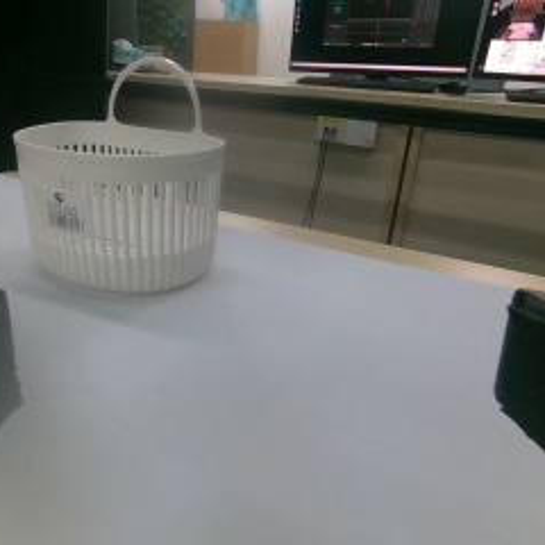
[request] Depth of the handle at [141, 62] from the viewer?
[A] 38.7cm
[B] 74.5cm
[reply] A
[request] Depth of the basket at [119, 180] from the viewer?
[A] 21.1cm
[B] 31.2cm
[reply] B
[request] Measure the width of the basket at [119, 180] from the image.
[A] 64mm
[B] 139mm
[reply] B
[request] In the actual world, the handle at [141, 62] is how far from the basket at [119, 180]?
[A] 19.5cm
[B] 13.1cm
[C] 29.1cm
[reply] B
